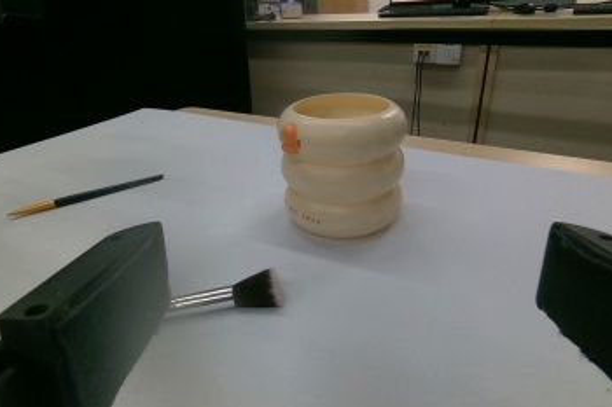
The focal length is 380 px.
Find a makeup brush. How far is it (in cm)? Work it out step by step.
Pixel: (254, 292)
Edge pixels: (182, 295), (278, 287)
Size in the image = sqrt((278 - 182)^2 + (295 - 287)^2) = 96 px
Actual size: about 6.2 cm
Distance = focal length * actual size / size in the image = 380 * 6.2 / 96 = 24.5 cm
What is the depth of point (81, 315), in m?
0.058
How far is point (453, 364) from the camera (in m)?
0.201
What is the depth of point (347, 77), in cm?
161.9
